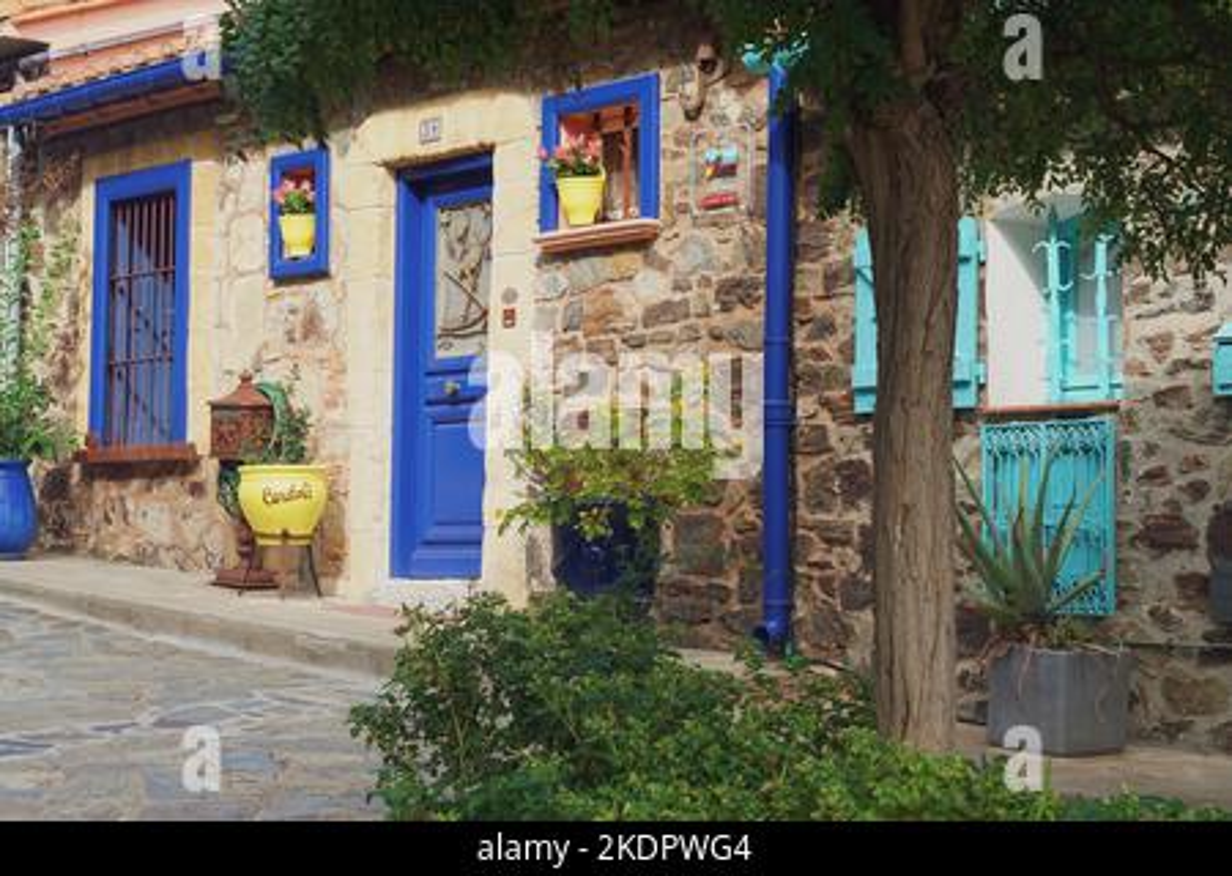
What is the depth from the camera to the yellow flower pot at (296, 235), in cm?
969.5
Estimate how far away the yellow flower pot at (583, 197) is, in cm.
819.5
